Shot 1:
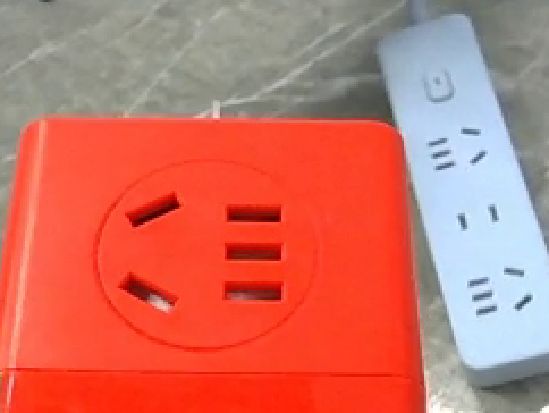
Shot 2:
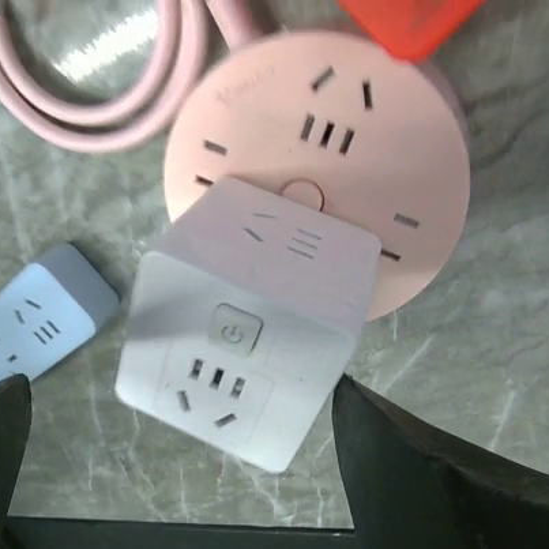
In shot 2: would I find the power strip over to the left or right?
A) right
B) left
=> B) left
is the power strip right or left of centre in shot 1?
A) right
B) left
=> A) right
